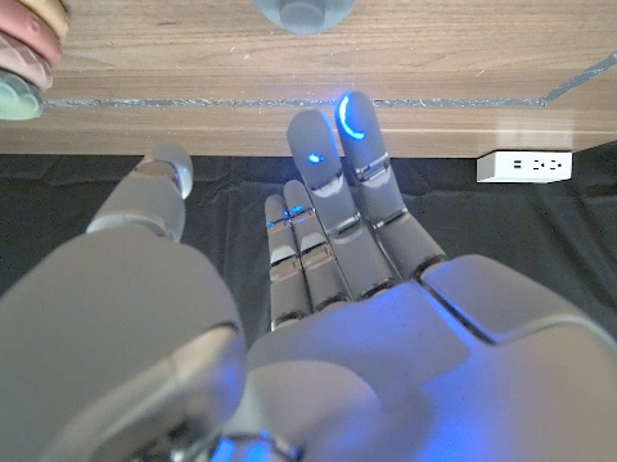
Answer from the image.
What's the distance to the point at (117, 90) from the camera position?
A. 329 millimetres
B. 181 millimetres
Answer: A. 329 millimetres
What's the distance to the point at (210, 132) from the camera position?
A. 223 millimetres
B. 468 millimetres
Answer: B. 468 millimetres
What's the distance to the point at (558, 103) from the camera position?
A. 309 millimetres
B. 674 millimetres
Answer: A. 309 millimetres
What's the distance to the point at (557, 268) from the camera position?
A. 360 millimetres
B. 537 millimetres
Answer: B. 537 millimetres
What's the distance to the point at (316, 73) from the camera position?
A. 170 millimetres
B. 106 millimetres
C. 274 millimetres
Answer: C. 274 millimetres
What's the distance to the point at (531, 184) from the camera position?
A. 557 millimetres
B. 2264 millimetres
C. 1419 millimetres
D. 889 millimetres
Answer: A. 557 millimetres
